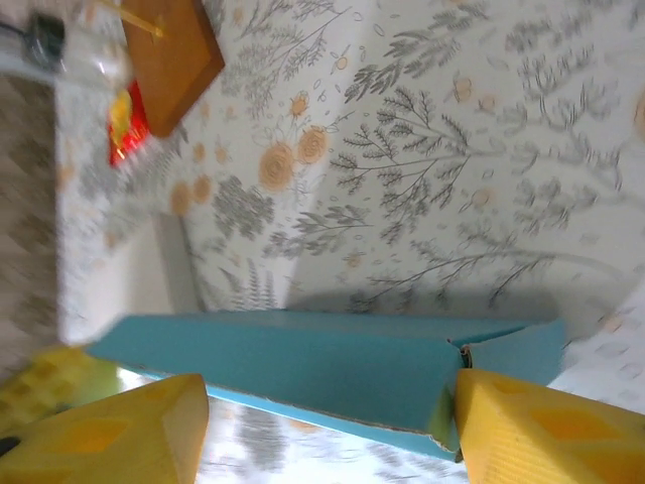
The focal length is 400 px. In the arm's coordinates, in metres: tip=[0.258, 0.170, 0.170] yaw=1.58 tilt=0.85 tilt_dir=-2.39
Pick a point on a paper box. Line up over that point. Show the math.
Paper box: pixel (373, 377)
Going straight down, the gripper lands at: (358, 382)
Gap right in the picture ≈ 0.002 m
Gap up in the picture ≈ 0.001 m
Picture right, in the arm's axes = (cos(yaw), sin(yaw)) = (cos(1.58), sin(1.58)) = (-0.009, 1.000)
Picture up, in the arm's axes = (-sin(yaw), cos(yaw)) = (-1.000, -0.009)
Move = gap right * picture right + gap up * picture up = 0.002 * (-0.009, 1.000) + 0.001 * (-1.000, -0.009) = (-0.001, 0.002) m
New position = tip + move = (0.258, 0.170) + (-0.001, 0.002) = (0.257, 0.172) m
Length of the move = sqrt((-0.001)^2 + 0.002^2) = 0.002 m
Lined up before the move (within 0.02 m)? 0.002 < 0.02, so yes
